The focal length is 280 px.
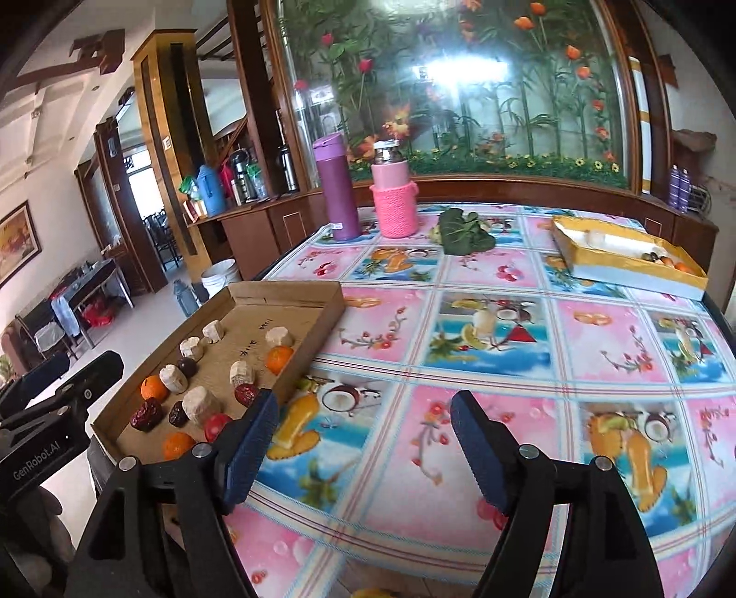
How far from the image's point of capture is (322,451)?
0.20m

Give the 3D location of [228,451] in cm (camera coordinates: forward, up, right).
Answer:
(7.0, -3.9, -4.0)

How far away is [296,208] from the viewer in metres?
1.49

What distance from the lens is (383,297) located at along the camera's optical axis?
1.185 feet

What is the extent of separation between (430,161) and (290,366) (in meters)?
1.35

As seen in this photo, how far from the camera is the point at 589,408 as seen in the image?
0.17 meters

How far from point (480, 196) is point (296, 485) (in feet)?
4.43

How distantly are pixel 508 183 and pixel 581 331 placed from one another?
3.723ft

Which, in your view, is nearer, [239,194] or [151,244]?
[239,194]

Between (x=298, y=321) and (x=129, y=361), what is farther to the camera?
(x=129, y=361)

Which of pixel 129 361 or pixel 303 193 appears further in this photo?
pixel 129 361

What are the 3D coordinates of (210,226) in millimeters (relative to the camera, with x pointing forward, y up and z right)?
(1885, 706, -1191)

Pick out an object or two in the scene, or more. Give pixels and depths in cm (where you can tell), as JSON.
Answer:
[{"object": "shallow cardboard tray", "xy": [285, 295], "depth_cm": 37.6}, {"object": "red tomato", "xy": [216, 426]}, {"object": "flowered pink tablecloth", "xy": [506, 322], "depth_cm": 27.7}, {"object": "yellow box", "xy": [626, 258]}]

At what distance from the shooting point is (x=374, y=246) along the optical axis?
51.8cm

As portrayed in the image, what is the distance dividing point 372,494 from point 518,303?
26.0 centimetres

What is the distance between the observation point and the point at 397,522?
0.469 feet

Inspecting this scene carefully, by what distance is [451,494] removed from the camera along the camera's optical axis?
0.15 m

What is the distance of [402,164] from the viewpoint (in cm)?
45.2
